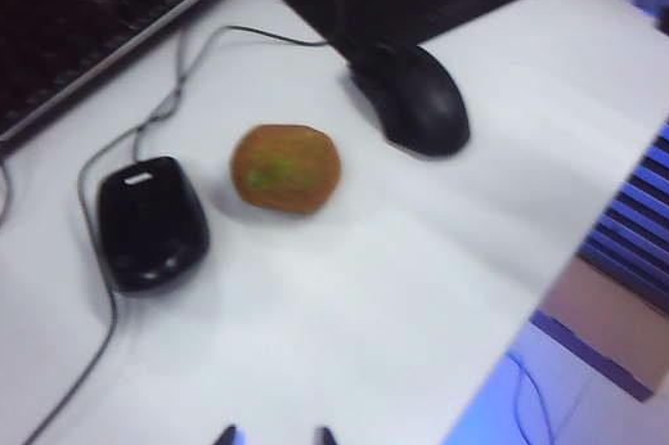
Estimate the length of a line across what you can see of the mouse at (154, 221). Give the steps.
Actual size ≈ 5.7 cm
Edges: (100, 241), (201, 206)
Apparent size = √((201 − 100)² + (241 − 206)²) = 107 px
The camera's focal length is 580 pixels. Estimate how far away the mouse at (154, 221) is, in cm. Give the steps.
Depth = focal length × actual size / apparent size = 580 × 5.7 / 107 = 30.9 cm
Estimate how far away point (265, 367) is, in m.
0.317
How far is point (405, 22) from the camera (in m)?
0.514
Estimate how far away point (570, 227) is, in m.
0.391
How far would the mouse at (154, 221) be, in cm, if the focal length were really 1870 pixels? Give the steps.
Depth = focal length × actual size / apparent size = 1870 × 5.7 / 107 = 99.6 cm
